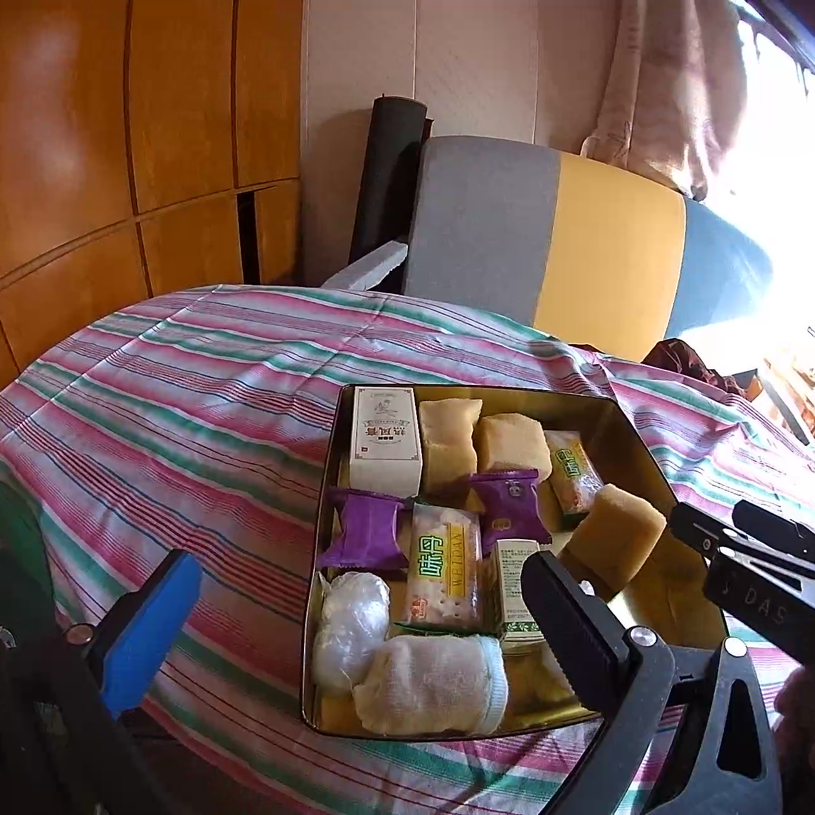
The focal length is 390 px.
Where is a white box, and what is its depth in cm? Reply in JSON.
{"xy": [385, 462], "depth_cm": 26.9}
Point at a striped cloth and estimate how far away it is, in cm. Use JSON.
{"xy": [179, 420], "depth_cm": 38.1}
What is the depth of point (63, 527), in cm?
26.4
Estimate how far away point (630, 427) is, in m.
0.298
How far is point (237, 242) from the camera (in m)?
1.020
